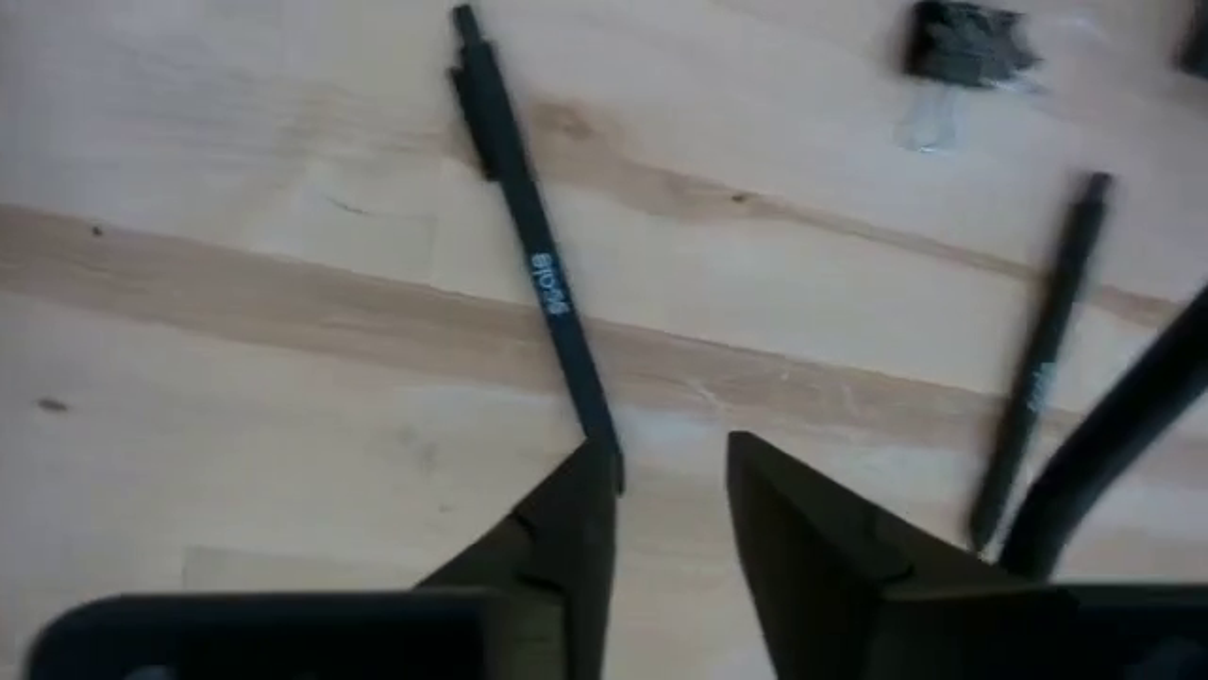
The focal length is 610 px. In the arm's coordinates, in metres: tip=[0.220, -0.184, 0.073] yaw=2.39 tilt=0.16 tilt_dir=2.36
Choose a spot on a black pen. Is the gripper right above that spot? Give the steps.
Black pen: pixel (1084, 225)
Spot straight below the gripper: (599, 314)
Error right in the picture ≈ 0.166 m
Error up in the picture ≈ 0.023 m
Picture right, in the arm's axes = (cos(yaw), sin(yaw)) = (cos(2.39), sin(2.39)) = (-0.731, 0.683)
Picture up, in the arm's axes = (-sin(yaw), cos(yaw)) = (-0.683, -0.731)
Move = error right × picture right + error up × picture up = 0.166 × (-0.731, 0.683) + 0.023 × (-0.683, -0.731) = (-0.137, 0.097) m
Target = tip + move = (0.220, -0.184) + (-0.137, 0.097) = (0.083, -0.087) m
Distance to move = √((-0.137)² + 0.097²) = 0.168 m
Lined up (within 0.02 m)? 0.168 ≥ 0.02, so no
